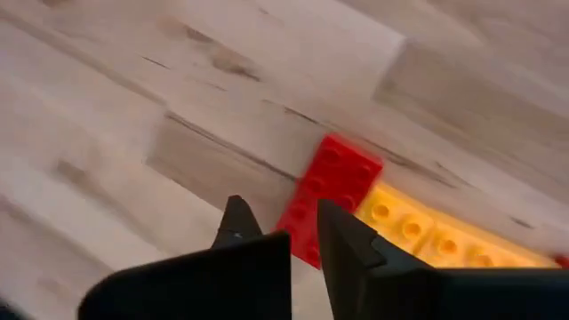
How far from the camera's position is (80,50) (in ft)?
0.578

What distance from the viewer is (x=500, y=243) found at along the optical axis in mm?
141

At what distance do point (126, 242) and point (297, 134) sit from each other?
0.145 meters

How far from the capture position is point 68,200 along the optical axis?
204 mm

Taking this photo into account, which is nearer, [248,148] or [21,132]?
[248,148]

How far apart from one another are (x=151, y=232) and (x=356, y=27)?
178mm

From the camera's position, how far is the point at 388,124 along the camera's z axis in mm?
147

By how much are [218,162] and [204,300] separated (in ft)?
0.423

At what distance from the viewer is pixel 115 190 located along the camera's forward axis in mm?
193

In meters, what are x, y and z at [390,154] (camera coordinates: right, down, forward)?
(0.052, -0.004, 0.149)

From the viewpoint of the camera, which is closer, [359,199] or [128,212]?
[359,199]

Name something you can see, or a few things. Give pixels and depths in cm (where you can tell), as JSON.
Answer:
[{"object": "red block", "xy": [328, 194]}, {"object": "yellow block", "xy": [427, 233], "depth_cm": 13.6}]

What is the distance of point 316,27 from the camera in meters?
0.144

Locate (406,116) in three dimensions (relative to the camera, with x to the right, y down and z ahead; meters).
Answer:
(0.058, -0.022, 0.144)

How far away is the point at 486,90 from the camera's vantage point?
134mm

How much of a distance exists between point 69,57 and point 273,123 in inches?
5.42

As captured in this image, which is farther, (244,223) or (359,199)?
(359,199)

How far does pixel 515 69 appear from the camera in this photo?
0.425 feet
